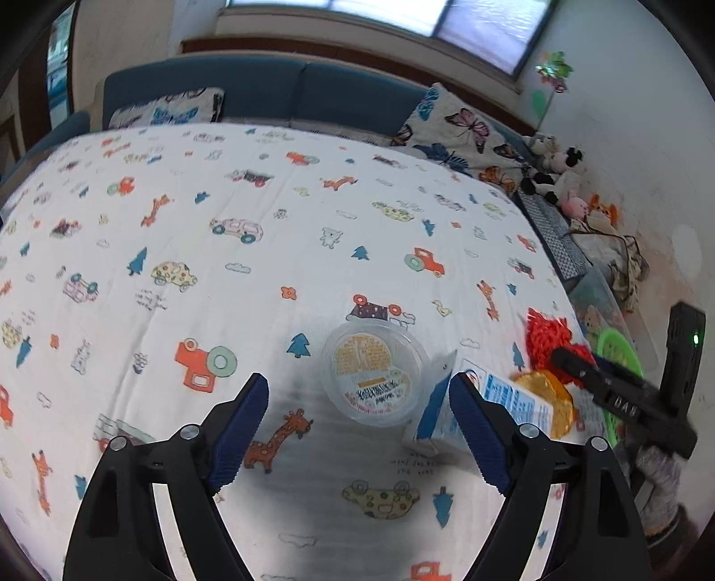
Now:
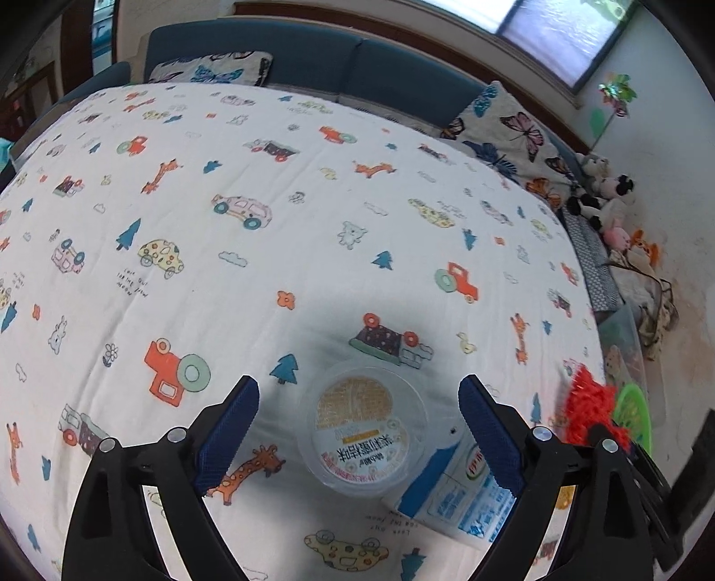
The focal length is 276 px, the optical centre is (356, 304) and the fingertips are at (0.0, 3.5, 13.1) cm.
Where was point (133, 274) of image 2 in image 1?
[150, 292]
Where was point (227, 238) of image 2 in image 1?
[230, 253]
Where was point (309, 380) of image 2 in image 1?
[320, 350]
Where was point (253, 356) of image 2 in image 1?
[270, 340]
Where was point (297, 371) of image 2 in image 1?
[309, 346]
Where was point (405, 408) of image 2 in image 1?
[403, 357]
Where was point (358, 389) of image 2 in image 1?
[362, 345]
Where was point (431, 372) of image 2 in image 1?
[417, 332]
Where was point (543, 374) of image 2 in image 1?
[516, 326]
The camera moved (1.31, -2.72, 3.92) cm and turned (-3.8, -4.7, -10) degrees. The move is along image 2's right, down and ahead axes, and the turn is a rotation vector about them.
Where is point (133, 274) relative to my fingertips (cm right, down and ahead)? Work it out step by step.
In image 1: (150, 292)
Lens distortion: too large to triangulate
Estimated depth ≈ 14.5 cm
Right of the camera ≈ -15.6 cm
Down from the camera ≈ -2.1 cm
Offset = (right, down, depth) − fingertips = (-15.6, -2.1, 14.5) − (0.0, 3.5, 13.1) = (-15.6, -5.6, 1.4) cm
Between the fingers? no
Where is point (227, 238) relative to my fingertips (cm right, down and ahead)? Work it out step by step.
In image 1: (230, 253)
Lens distortion: significant, but it mostly cancels in the depth
Corrected for the turn = (230, 253) rotated by (3.8, 4.7, 10) degrees = (267, 217)
Parallax in x = 267 − 227 = 40 px
Pixels from centre = 267 − 356 = -89 px
Depth = (focal length × move right − pixels from centre × move ahead) ÷ parallax = (276 × 1.31 − (-89) × 3.92) ÷ 40 = (361.56 − (-348.88)) ÷ 40 = 710.44 ÷ 40 = 17.8 cm
Right of the camera ≈ -9.2 cm
Down from the camera ≈ -4.7 cm
Offset = (right, down, depth) − fingertips = (-9.2, -4.7, 17.8) − (0.0, 3.5, 13.1) = (-9.2, -8.2, 4.7) cm
Between the fingers? no
